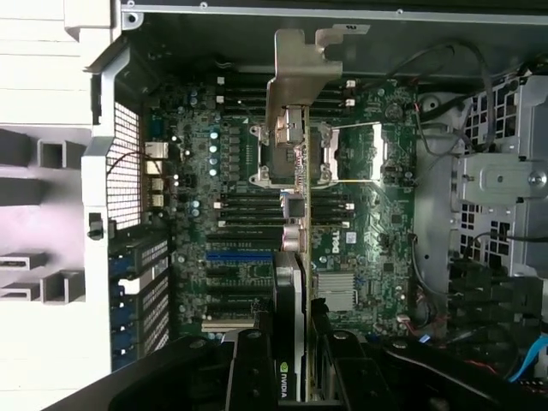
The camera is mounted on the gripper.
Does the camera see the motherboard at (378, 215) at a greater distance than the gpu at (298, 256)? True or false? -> true
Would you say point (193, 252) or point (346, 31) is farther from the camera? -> point (193, 252)
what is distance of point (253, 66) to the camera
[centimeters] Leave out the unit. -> 36.9
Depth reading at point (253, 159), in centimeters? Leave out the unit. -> 38.9
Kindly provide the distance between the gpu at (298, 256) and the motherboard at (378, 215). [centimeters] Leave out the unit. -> 27.0
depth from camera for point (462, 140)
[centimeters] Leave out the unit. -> 40.4
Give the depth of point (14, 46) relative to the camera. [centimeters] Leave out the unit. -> 39.0
